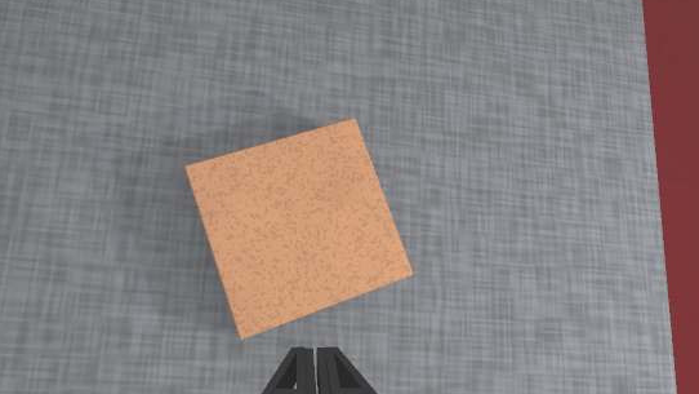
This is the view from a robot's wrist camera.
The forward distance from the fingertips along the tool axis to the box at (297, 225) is 16.5 centimetres.
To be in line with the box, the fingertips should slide 0.4 centimetres left.
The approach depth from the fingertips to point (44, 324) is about 15.6 centimetres.
